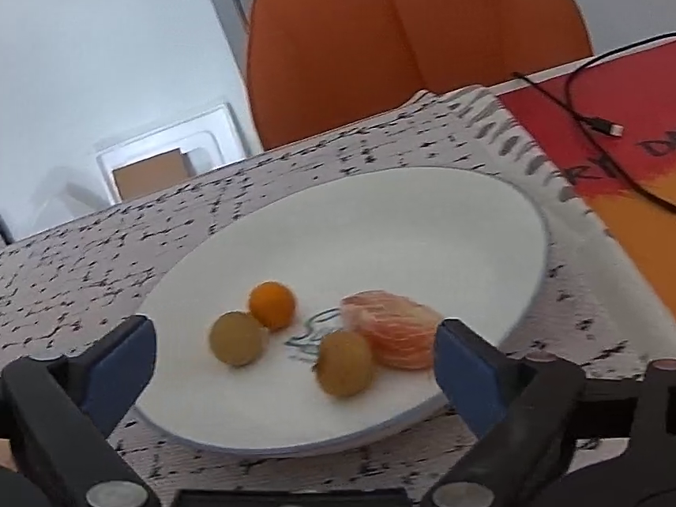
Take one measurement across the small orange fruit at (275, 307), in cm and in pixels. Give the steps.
Real size ≈ 2.7 cm
Edges: (255, 287), (292, 324)
Size in the image = √((292 - 255)² + (324 - 287)²) = 52 px
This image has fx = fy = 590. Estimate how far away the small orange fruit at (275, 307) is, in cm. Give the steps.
Distance from the camera = focal length · real size / size in the image = 590 · 2.7 / 52 = 30.6 cm
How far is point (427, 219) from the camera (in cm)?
31.4
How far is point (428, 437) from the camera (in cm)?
20.8
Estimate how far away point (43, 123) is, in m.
1.82
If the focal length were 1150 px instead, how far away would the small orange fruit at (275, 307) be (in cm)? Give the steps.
Distance from the camera = focal length · real size / size in the image = 1150 · 2.7 / 52 = 59.7 cm
